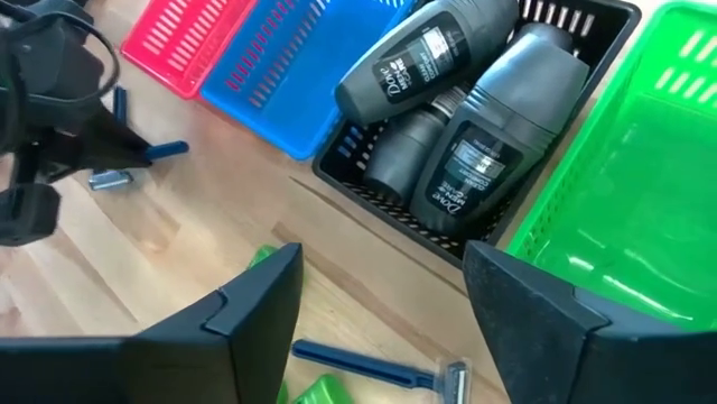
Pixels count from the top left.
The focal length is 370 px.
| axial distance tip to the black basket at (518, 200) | 6.8 centimeters |
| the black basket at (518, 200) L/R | right |
